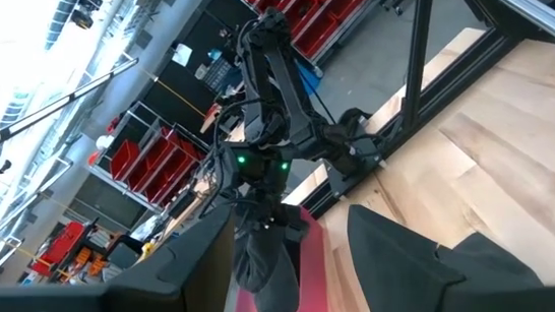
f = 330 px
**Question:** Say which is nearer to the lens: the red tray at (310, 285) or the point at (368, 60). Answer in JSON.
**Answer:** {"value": "red tray at (310, 285)"}

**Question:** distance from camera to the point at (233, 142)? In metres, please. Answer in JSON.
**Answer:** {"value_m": 0.535}

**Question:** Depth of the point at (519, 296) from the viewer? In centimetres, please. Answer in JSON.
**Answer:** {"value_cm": 4.5}

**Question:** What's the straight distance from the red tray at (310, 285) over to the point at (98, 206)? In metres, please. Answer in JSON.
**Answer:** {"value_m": 5.070}

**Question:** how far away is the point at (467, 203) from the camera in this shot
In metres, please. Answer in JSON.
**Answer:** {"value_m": 0.454}

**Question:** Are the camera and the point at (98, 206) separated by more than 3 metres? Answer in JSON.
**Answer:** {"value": true}

